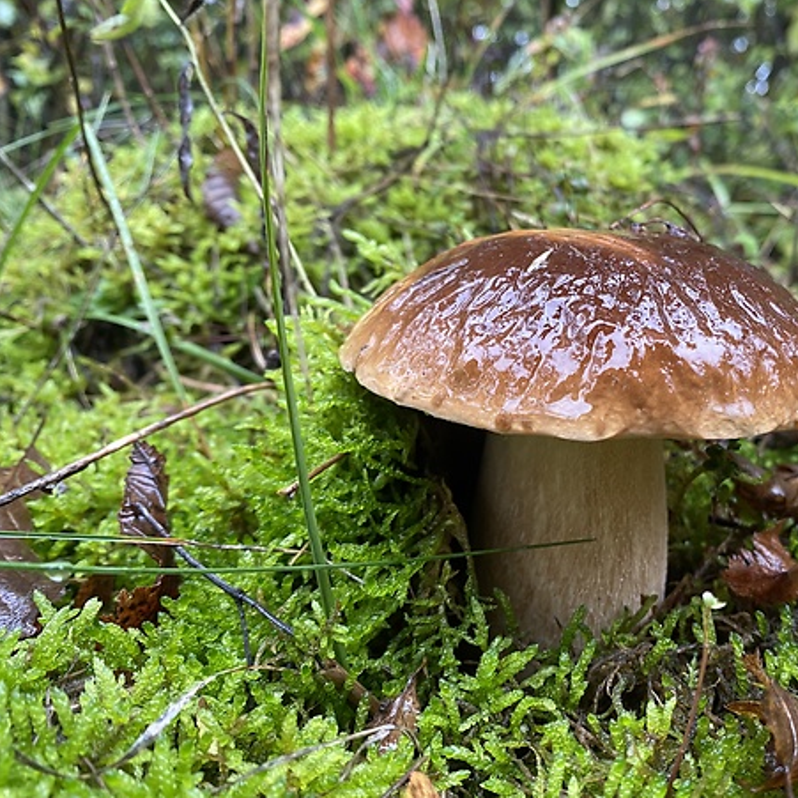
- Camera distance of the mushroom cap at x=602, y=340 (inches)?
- The z-distance from the camera to the mushroom cap at x=602, y=340 is 8.2 in.
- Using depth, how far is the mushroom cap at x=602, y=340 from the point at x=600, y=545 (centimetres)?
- The direct distance between the mushroom cap at x=602, y=340 and the point at x=600, y=545 works out to 7.3 cm.
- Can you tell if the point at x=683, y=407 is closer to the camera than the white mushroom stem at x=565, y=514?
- Yes.
